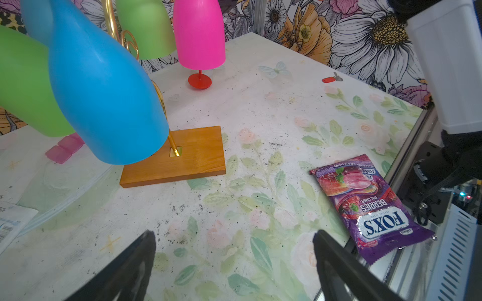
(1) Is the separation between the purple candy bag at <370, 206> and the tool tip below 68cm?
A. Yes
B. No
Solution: A.
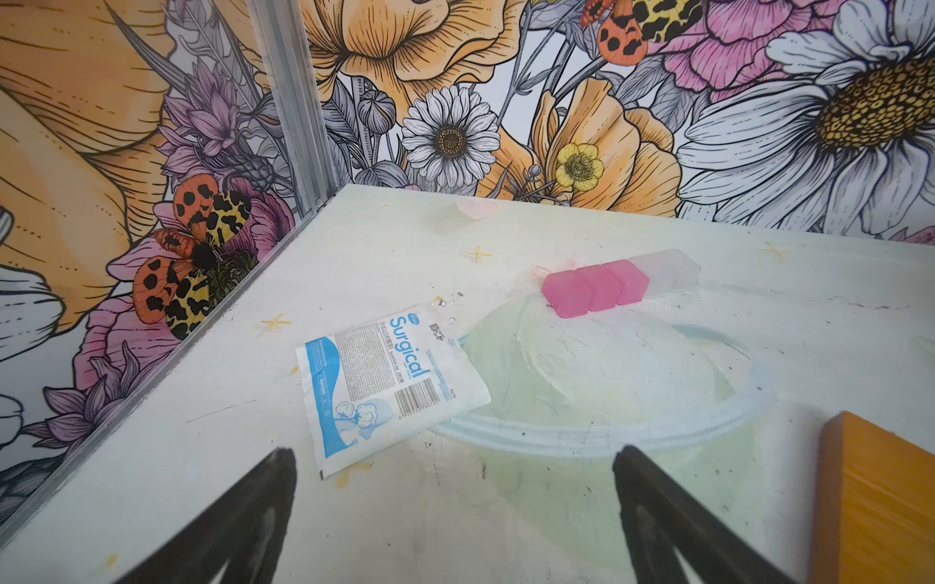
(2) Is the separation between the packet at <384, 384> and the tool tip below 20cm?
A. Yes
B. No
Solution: A.
